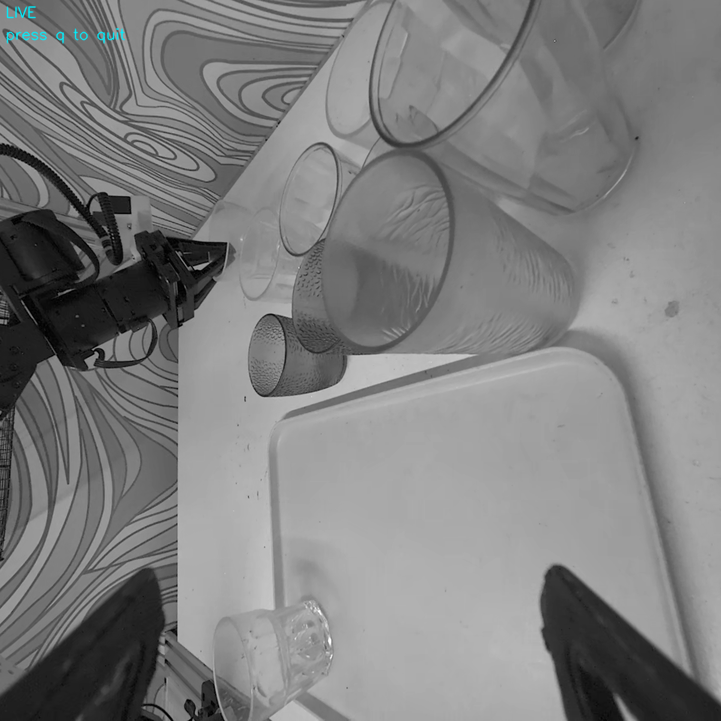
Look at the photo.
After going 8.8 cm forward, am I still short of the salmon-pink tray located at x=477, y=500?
yes
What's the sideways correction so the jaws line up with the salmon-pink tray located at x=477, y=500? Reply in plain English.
About 9.0 cm right, I think.
